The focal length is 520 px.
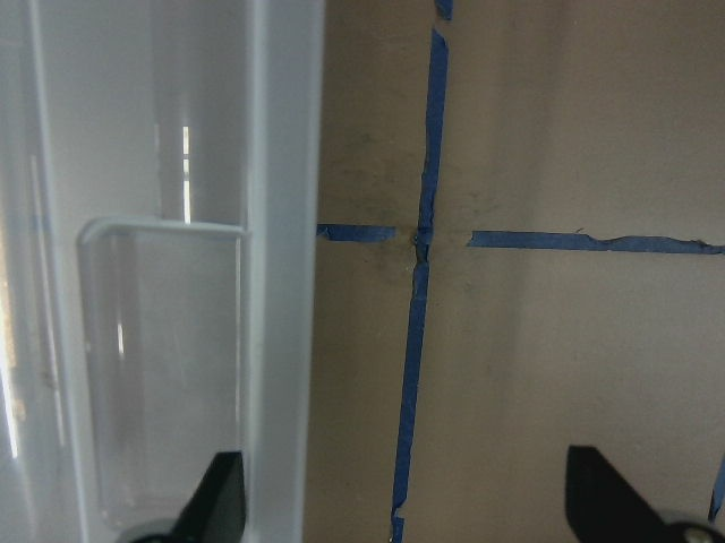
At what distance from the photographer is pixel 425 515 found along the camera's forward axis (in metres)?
0.372

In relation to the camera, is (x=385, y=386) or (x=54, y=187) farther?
(x=385, y=386)

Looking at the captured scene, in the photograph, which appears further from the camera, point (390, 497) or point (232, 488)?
point (390, 497)

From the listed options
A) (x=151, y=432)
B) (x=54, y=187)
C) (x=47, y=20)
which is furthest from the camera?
(x=151, y=432)

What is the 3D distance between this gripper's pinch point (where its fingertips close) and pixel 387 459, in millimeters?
210

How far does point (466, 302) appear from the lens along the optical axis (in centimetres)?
32.9

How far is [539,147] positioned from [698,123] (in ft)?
0.315

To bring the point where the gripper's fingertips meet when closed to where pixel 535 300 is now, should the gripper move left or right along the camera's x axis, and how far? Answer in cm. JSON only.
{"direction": "right", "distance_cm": 9.4}

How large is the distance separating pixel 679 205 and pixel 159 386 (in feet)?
1.119

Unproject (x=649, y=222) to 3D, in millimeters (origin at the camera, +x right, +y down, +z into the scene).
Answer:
(173, -28, 323)

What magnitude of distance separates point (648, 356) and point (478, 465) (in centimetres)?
13.6

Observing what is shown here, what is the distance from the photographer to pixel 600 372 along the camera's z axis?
0.350 m

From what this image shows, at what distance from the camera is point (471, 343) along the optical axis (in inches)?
13.26

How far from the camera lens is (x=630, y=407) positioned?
36.0cm

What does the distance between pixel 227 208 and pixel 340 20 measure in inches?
4.73

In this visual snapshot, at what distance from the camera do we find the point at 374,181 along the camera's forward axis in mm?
303

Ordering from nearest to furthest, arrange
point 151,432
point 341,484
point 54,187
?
point 54,187, point 151,432, point 341,484

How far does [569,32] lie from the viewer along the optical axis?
28.8 cm

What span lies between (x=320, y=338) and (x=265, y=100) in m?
0.145

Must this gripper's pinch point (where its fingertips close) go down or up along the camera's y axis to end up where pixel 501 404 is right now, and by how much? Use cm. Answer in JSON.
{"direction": "down", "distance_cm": 3.2}

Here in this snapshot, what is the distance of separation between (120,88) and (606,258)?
0.299 m

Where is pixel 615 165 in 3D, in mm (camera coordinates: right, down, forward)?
(146, -61, 311)

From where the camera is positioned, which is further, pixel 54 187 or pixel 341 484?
pixel 341 484

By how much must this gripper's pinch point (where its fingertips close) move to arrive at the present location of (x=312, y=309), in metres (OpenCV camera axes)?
(-0.046, -0.035, 0.163)

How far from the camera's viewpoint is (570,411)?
35.7cm

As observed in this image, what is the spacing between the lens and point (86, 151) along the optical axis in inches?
11.26

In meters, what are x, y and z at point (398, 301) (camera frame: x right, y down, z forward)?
(0.018, 0.021, 0.325)
